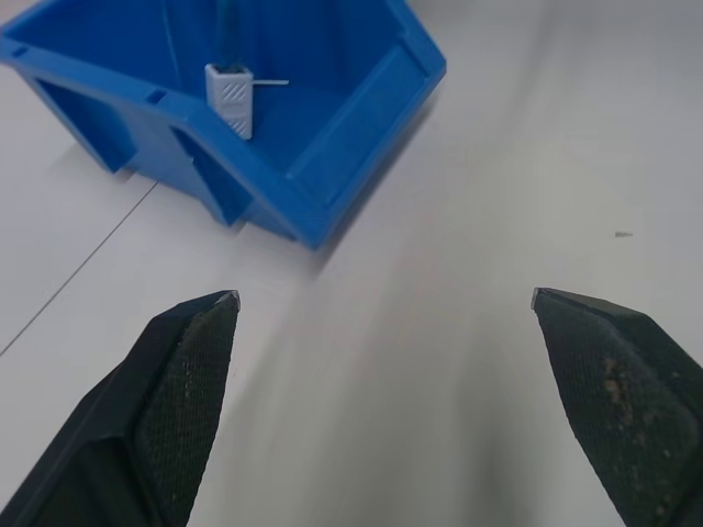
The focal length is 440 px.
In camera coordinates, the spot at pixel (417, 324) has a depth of 18.3 centimetres.
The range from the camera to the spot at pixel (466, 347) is 17.0 centimetres.
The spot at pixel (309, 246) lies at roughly 19.0 centimetres from the camera.
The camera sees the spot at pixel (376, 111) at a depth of 20.6 centimetres.
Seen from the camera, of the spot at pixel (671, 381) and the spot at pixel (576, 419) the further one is the spot at pixel (576, 419).
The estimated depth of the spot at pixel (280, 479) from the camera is 15.9 centimetres.
